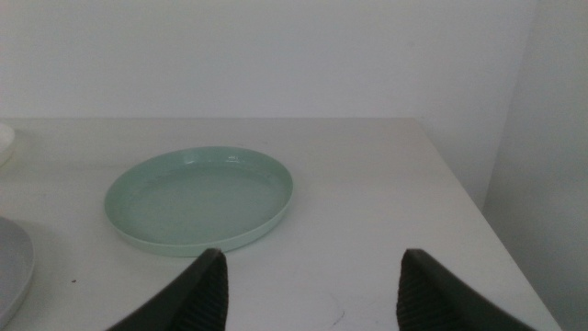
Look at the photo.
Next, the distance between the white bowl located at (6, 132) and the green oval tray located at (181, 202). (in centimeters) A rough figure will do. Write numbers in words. Thirty-one centimetres.
